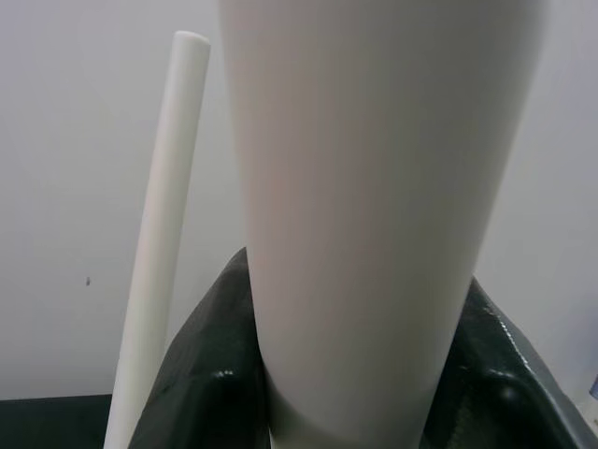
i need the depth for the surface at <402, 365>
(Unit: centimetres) around 5.6cm
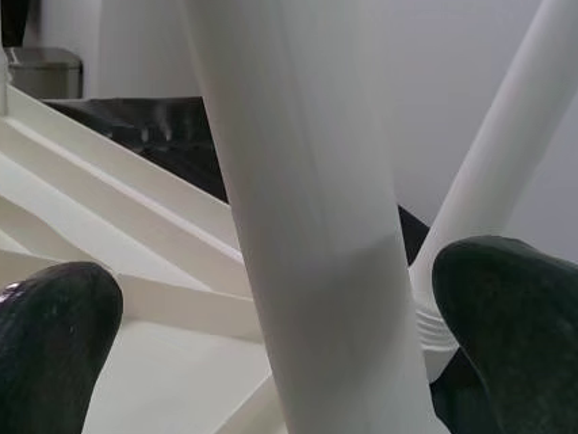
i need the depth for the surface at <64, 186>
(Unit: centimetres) around 38.1cm
